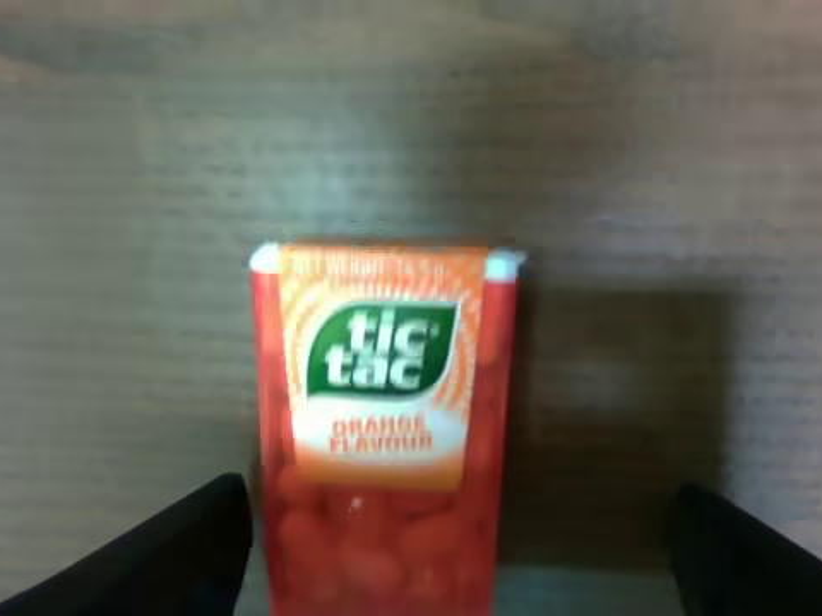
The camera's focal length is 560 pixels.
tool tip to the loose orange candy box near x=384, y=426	27 mm
